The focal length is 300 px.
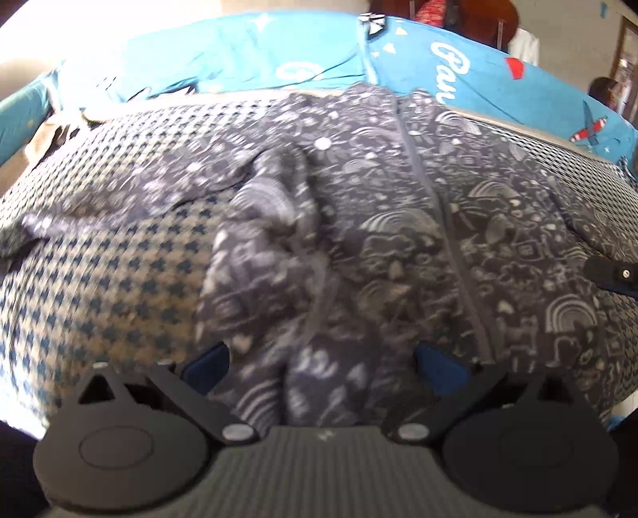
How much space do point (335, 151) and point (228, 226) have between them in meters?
0.170

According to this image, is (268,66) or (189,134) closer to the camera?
(189,134)

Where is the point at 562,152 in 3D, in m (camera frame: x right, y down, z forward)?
(0.527, -0.271, 0.458)

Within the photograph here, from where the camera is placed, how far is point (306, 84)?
44.6 cm

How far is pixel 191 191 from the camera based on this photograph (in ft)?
0.810

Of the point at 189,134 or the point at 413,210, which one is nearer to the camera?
the point at 413,210

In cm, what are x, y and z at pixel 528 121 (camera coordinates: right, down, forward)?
(45.2, -33.9, 47.9)

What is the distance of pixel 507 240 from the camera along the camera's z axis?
230 millimetres

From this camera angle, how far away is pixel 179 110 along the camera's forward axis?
402mm

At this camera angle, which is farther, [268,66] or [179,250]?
[268,66]

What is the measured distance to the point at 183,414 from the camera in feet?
0.212

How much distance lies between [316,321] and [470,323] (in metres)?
0.099

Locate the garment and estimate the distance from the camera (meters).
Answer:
[278,222], 0.214 meters

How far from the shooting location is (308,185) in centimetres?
24.1

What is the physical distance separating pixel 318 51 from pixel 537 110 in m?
0.491

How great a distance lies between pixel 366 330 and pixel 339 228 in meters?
0.101

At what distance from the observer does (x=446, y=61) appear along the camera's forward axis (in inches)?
16.63

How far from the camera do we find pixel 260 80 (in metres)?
0.434
